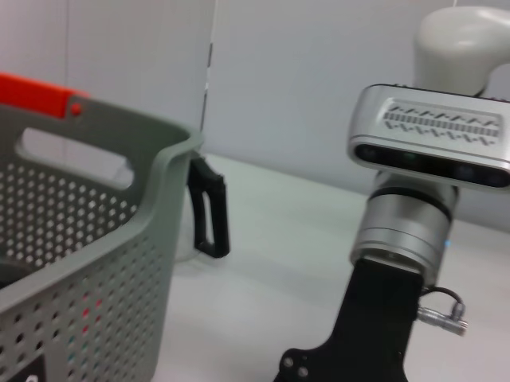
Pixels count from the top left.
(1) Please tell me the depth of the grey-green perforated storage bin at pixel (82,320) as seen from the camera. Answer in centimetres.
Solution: Roughly 24.0 centimetres from the viewpoint.
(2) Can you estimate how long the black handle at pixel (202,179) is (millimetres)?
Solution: My estimate is 103 millimetres.
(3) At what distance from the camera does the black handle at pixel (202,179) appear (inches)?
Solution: 19.1 inches or so.
